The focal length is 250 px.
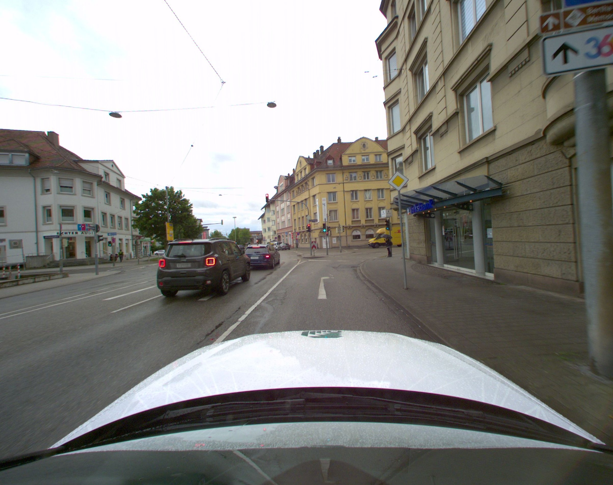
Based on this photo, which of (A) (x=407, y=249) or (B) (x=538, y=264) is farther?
(A) (x=407, y=249)

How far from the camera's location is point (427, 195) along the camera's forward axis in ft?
27.6

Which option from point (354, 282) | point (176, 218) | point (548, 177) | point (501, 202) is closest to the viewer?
point (548, 177)

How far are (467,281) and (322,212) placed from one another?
36357 millimetres

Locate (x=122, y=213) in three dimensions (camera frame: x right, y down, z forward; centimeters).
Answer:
(-3019, -468, 4218)

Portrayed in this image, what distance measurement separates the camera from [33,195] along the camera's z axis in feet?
97.4

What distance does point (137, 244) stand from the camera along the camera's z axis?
47.8 m

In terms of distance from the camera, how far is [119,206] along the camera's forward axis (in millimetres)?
41471

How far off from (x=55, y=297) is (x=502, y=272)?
47.7ft

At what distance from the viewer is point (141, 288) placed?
953 centimetres

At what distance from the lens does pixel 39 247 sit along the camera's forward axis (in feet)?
97.9

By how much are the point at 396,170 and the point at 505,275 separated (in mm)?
4218

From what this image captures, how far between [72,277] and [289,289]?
17.5 m

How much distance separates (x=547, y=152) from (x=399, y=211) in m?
10.4

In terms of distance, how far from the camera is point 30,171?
29.2 metres

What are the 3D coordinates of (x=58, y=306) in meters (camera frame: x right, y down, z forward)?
(-6.73, 1.72, 7.13)

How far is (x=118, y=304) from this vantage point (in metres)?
6.73

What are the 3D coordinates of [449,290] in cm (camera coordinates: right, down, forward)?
(366, 120, 613)

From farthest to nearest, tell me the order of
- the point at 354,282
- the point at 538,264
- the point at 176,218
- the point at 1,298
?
the point at 176,218, the point at 1,298, the point at 354,282, the point at 538,264

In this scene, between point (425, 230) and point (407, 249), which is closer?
point (425, 230)

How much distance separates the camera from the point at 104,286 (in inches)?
436

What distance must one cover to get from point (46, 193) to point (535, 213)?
4264 centimetres

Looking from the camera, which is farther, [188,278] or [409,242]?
[409,242]
